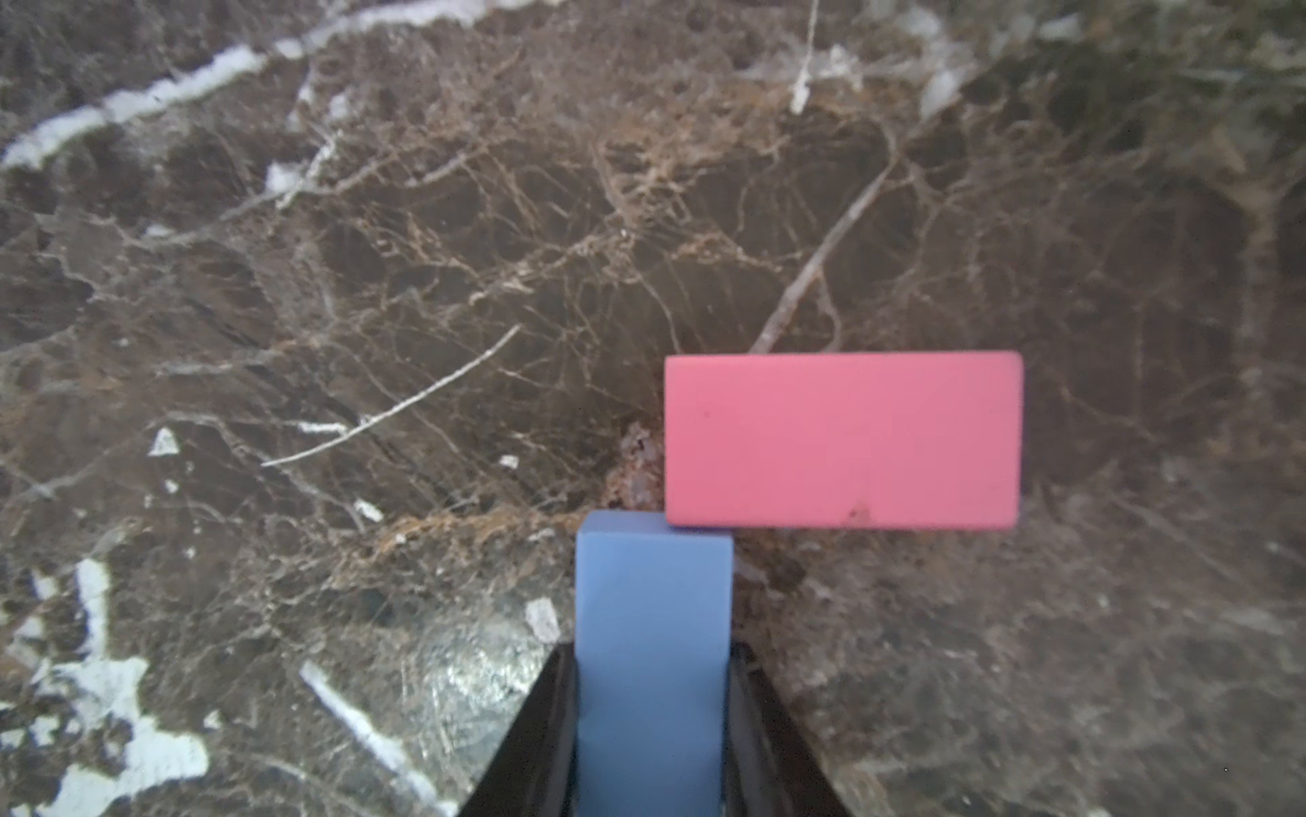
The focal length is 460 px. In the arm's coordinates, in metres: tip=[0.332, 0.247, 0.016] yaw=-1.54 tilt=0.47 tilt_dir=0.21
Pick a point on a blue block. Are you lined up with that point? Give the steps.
Blue block: pixel (650, 571)
Spot straight below the gripper: (650, 670)
Error right in the image ≈ 0.001 m
Error up in the image ≈ 0.024 m
Image right, in the arm's axes = (cos(yaw), sin(yaw)) = (cos(-1.54), sin(-1.54)) = (0.031, -1.000)
Image up, in the arm's axes = (-sin(yaw), cos(yaw)) = (1.000, 0.031)
Move = error right * image right + error up * image up = 0.001 * (0.031, -1.000) + 0.024 * (1.000, 0.031) = (0.024, 0.000) m
New position = tip + move = (0.332, 0.247) + (0.024, 0.000) = (0.356, 0.247) m
Length of the move = sqrt(0.024^2 + 0.000^2) = 0.024 m
Lined up (within 0.02 m)? 0.024 >= 0.02, so no
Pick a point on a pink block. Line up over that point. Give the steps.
Pink block: pixel (805, 440)
Spot straight below the gripper: (650, 670)
Error right in the image ≈ 0.028 m
Error up in the image ≈ 0.046 m
Image right, in the arm's axes = (cos(yaw), sin(yaw)) = (cos(-1.54), sin(-1.54)) = (0.031, -1.000)
Image up, in the arm's axes = (-sin(yaw), cos(yaw)) = (1.000, 0.031)
Move = error right * image right + error up * image up = 0.028 * (0.031, -1.000) + 0.046 * (1.000, 0.031) = (0.047, -0.027) m
New position = tip + move = (0.332, 0.247) + (0.047, -0.027) = (0.379, 0.220) m
Length of the move = sqrt(0.047^2 + (-0.027)^2) = 0.054 m
Lined up already (within 0.02 m)? 0.054 >= 0.02, so no
